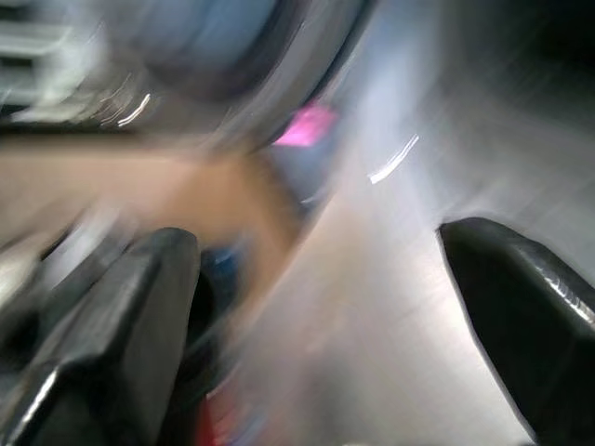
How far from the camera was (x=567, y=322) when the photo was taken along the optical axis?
6.1cm

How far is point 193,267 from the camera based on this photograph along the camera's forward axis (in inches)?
3.92

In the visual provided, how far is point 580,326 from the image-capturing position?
0.060 metres

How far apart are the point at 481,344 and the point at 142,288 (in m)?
0.076

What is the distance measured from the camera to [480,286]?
0.084 metres

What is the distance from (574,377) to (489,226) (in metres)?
0.034

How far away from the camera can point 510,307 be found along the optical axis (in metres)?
0.073

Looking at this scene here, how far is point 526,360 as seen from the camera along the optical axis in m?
0.070

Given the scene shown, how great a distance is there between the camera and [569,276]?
2.58 inches

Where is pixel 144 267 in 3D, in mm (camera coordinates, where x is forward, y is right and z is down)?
(68, -28, 9)

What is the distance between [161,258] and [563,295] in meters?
0.071

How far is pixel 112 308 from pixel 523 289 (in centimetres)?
7.2

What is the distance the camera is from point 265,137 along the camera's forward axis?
0.412 meters

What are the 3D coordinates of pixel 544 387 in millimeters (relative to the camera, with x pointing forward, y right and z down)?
(66, 43, 30)

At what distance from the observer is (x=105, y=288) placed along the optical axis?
64mm

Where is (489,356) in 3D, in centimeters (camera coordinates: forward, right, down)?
(8.7, 4.4, 3.2)
